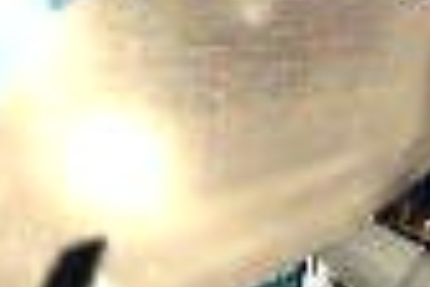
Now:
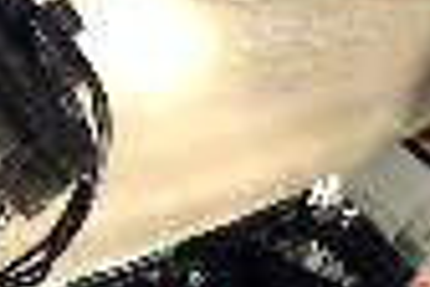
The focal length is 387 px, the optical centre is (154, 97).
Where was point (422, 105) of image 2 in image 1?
[383, 180]
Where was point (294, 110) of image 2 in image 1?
[267, 192]
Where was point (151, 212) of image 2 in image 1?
out of view
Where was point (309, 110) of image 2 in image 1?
[280, 192]
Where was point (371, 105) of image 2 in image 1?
[334, 184]
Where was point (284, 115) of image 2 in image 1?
[259, 197]
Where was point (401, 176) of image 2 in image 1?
[383, 251]
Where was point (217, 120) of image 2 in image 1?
[206, 204]
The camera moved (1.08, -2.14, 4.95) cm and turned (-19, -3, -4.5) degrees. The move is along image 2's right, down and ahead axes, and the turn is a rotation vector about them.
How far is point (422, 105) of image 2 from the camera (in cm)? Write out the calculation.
Same point in image 1: (383, 180)
Lens distortion: too large to triangulate
Depth ~ 28.9 cm
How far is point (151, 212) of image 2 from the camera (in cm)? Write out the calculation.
Same point in image 1: out of view, so can't triangulate
Depth ~ 20.8 cm
